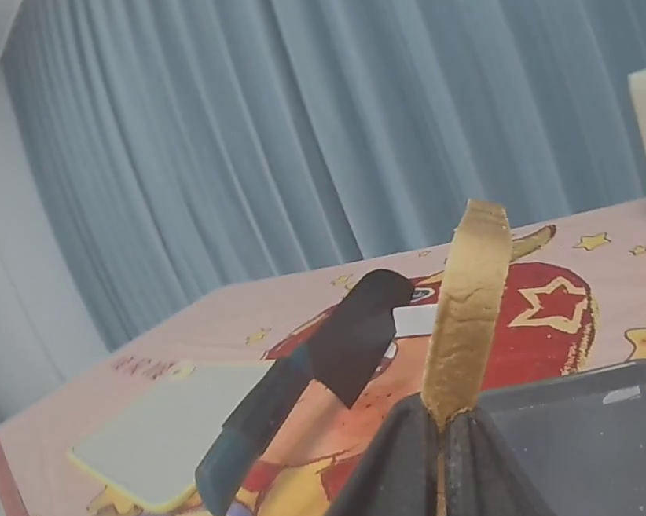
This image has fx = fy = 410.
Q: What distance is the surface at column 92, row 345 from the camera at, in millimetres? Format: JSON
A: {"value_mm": 3429}
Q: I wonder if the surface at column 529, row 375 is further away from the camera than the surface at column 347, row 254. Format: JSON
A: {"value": false}
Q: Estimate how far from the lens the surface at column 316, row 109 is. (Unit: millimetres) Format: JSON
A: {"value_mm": 1177}
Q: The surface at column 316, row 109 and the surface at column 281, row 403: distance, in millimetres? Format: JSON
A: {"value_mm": 1054}
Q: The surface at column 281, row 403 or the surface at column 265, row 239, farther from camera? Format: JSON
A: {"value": "surface at column 265, row 239"}
